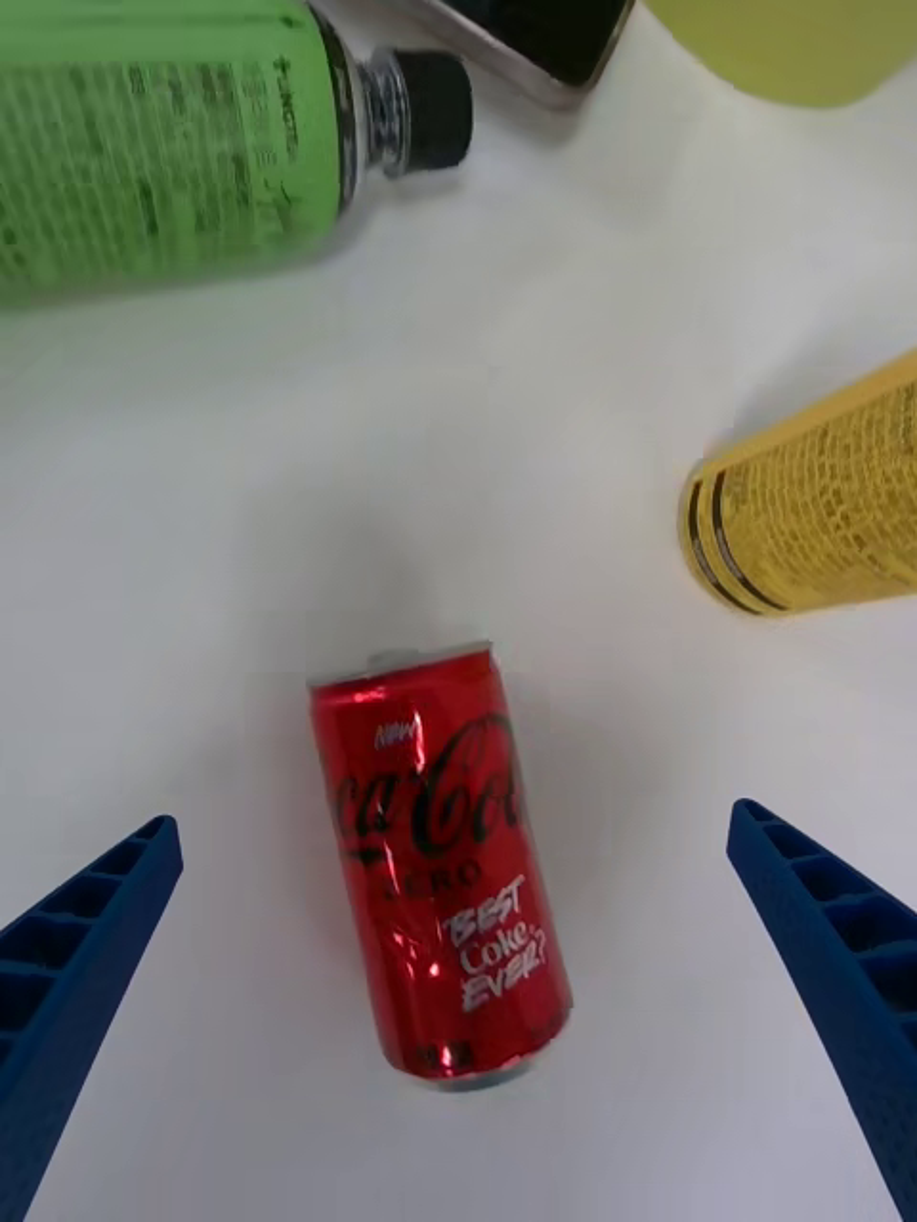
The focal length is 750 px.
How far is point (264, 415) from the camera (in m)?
0.23
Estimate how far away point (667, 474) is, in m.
0.27
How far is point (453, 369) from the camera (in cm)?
24.9
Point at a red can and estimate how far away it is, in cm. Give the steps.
Location: (446, 869)
Opposite edges: (347, 890), (534, 849)
Span in the image = √((534 − 347)² + (890 − 849)²) = 191 px
True span ≈ 4.8 cm
Depth = focal length × true span ÷ span in the image = 750 × 4.8 ÷ 191 = 18.8 cm
